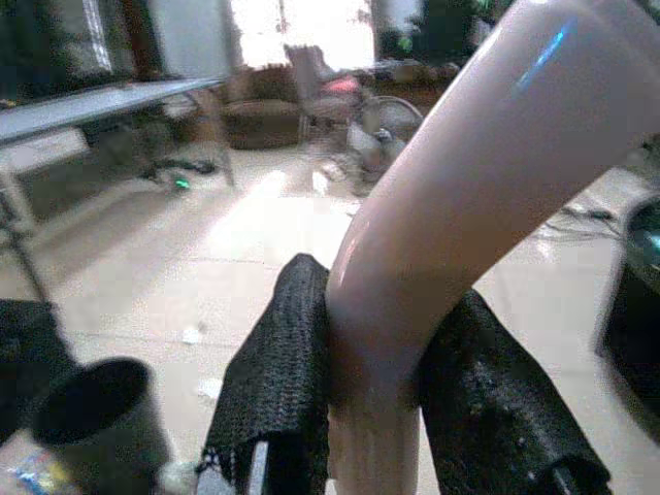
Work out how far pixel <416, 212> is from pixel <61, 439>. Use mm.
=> 1118 millimetres
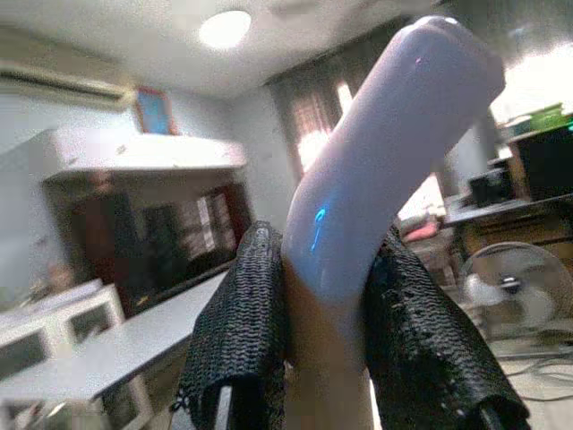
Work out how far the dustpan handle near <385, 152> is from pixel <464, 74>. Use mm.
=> 20 millimetres
